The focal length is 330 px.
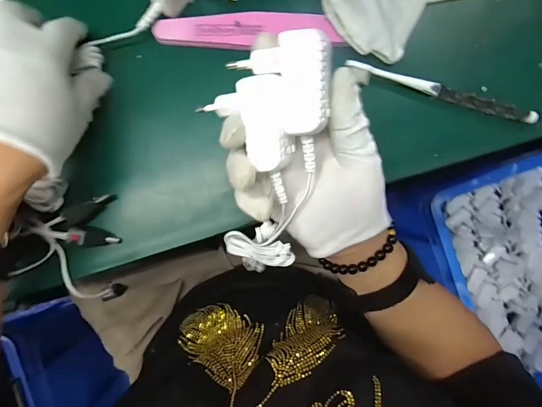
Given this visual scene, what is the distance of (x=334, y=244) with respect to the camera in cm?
24.2

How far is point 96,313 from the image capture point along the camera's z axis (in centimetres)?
47.2

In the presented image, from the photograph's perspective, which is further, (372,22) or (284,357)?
(372,22)

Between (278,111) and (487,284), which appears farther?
(487,284)

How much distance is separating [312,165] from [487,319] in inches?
29.13

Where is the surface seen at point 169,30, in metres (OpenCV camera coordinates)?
(-0.090, -0.153, 0.292)

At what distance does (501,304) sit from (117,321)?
2.566 ft

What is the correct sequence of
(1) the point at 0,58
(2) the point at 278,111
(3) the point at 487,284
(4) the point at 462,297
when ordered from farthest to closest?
(3) the point at 487,284
(4) the point at 462,297
(1) the point at 0,58
(2) the point at 278,111

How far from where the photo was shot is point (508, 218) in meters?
0.771

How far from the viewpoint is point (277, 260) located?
24.1cm

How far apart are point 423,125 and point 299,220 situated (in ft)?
0.527

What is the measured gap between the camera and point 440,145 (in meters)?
0.315

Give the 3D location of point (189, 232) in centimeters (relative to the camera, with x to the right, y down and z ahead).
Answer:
(-7.5, 2.6, 30.4)

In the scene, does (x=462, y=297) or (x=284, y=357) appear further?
(x=462, y=297)

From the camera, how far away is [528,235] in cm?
76.6

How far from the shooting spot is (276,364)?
238 mm

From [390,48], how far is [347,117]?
14.1cm

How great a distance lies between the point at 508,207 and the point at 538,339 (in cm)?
31.4

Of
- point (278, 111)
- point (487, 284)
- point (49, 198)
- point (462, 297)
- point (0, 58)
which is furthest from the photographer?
point (487, 284)

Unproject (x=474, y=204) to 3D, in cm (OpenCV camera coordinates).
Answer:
(45.9, 0.2, 74.8)

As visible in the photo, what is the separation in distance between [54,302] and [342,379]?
0.699m

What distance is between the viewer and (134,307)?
0.455 meters

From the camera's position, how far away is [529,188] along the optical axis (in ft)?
2.452
